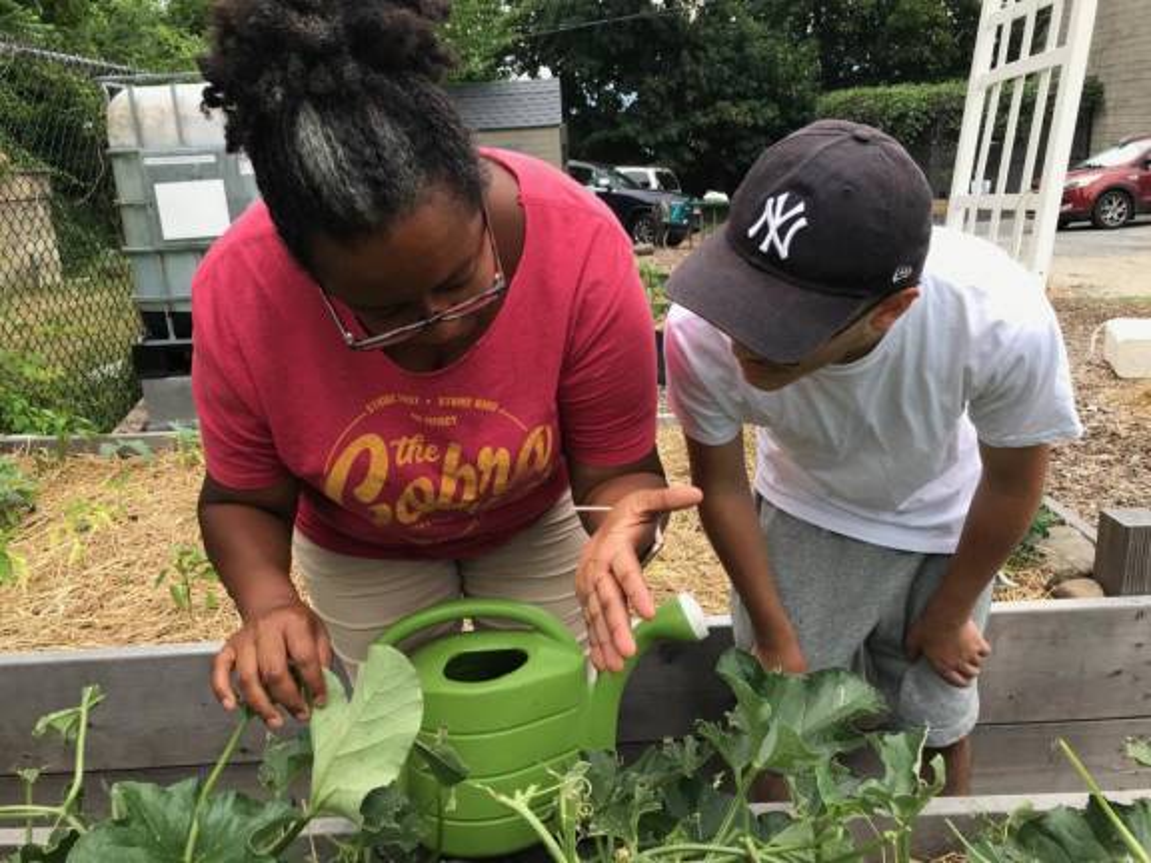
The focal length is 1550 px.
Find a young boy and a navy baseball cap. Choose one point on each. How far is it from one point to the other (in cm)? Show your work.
Young boy: at (864, 420), depth ≈ 175.5 cm
Navy baseball cap: at (812, 240), depth ≈ 152.1 cm
Difference in the image plane ≈ 19.8 cm
Depth difference = 175.5 - 152.1 = 23.4 cm
Distance = √(difference in the image plane² + depth difference²) = √(19.8² + 23.4²) = 30.7 cm
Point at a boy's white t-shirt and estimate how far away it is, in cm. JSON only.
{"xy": [896, 404], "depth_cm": 174.1}
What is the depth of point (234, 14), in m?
1.419
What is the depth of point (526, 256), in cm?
162.4
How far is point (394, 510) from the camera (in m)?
1.716
